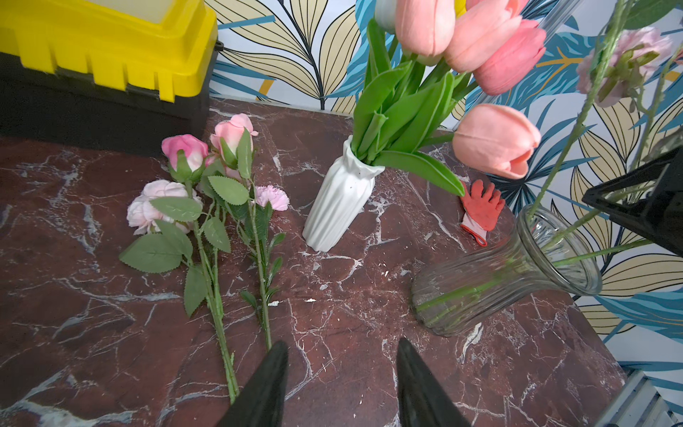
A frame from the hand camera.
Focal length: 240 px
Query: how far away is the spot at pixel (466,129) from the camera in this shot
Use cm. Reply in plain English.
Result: The spot at pixel (466,129) has a depth from the camera of 14.5 centimetres.
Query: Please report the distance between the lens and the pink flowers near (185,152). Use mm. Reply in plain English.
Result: Looking through the camera, the pink flowers near (185,152) is about 299 millimetres away.
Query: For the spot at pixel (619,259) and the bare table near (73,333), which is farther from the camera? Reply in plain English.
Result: As for the spot at pixel (619,259) and the bare table near (73,333), the farther away is the spot at pixel (619,259).
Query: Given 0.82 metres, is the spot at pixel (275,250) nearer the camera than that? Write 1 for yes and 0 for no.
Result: 1
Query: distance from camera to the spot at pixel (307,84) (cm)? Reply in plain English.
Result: The spot at pixel (307,84) lies at roughly 56.9 centimetres from the camera.
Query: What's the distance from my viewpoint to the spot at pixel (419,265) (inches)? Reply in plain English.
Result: From the lens, the spot at pixel (419,265) is about 17.8 inches away.
